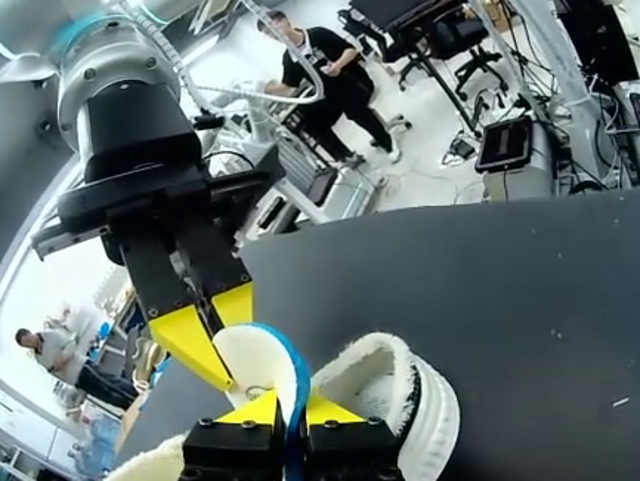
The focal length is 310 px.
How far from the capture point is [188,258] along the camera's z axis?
13.3 centimetres

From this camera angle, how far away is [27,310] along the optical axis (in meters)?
2.820

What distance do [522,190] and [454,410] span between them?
90.5cm

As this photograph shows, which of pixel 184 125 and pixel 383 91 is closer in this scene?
pixel 184 125

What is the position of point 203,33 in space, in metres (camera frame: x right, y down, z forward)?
(-1.846, -3.606, 4.203)

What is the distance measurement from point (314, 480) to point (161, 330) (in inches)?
3.23

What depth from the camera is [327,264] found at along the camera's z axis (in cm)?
33.0

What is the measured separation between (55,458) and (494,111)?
4.718 meters

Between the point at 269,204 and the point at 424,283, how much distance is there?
210.3 centimetres

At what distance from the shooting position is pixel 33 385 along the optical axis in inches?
93.32

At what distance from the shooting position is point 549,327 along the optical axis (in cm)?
12.5

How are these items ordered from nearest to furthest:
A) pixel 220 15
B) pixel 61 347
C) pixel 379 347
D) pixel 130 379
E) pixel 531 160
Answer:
pixel 379 347, pixel 531 160, pixel 130 379, pixel 61 347, pixel 220 15

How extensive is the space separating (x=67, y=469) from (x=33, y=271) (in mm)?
2723

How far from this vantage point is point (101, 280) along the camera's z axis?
3676 millimetres

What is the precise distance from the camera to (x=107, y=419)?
1.835m

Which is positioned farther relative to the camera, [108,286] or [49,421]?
[108,286]

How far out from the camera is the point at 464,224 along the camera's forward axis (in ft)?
0.724

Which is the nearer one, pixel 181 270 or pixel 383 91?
pixel 181 270

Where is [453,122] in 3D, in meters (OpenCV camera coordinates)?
(0.931, -0.841, 1.939)

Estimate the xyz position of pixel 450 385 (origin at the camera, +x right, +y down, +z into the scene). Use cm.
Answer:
(7.2, 7.6, 14.6)

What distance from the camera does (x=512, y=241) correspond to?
0.581ft

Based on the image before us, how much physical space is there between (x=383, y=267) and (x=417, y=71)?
3538 millimetres

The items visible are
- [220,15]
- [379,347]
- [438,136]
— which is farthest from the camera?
[220,15]
